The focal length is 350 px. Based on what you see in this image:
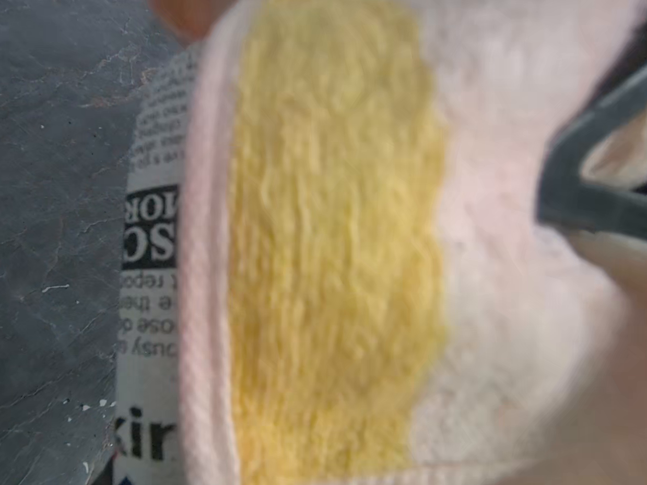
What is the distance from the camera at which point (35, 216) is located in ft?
0.633

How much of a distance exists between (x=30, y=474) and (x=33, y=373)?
0.146 feet

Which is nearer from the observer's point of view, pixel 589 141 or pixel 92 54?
pixel 589 141

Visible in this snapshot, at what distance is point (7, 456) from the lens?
13.3 cm

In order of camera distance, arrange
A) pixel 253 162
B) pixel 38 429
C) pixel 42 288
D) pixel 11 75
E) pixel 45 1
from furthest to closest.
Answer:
pixel 45 1 → pixel 11 75 → pixel 42 288 → pixel 38 429 → pixel 253 162

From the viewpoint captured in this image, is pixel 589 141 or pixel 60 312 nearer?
pixel 589 141

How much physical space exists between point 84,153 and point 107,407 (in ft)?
0.592

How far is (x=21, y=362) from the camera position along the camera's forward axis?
6.02 inches

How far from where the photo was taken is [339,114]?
0.170 feet

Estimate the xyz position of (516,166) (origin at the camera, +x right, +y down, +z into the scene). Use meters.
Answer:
(0.028, -0.011, 0.060)

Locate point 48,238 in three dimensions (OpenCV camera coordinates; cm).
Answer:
(-17.4, -0.3, 19.4)

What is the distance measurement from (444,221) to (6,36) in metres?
0.357

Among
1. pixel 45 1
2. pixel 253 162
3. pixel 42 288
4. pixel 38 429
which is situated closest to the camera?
pixel 253 162

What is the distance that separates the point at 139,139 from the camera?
57 mm

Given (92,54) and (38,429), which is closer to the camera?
(38,429)

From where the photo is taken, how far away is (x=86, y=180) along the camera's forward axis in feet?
0.769

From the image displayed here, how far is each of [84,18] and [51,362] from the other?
326mm

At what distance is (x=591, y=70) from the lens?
59mm

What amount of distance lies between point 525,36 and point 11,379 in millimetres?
223

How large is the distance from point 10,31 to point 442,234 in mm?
363

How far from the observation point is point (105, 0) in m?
0.360

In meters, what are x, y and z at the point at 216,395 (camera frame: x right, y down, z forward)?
(-0.018, 0.024, 0.055)

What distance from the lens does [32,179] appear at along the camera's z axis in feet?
0.668
